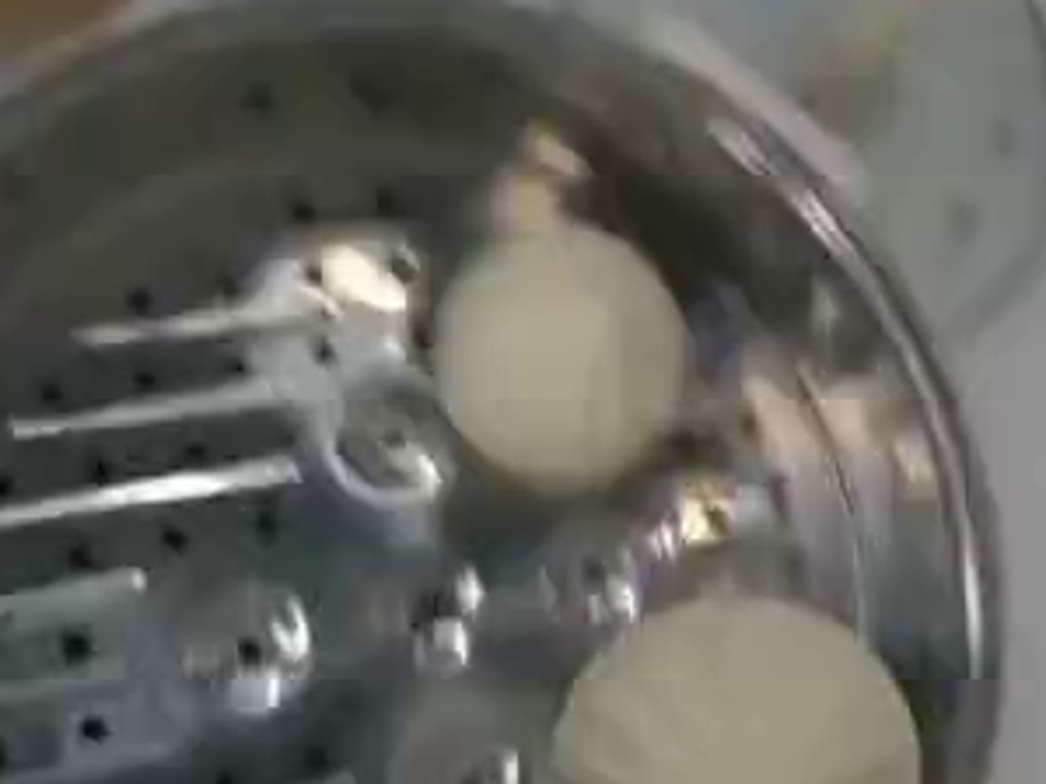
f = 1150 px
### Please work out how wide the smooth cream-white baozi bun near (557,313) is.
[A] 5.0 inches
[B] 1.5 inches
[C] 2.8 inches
[C]

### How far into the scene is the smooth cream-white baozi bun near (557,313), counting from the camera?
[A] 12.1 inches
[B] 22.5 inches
[A]

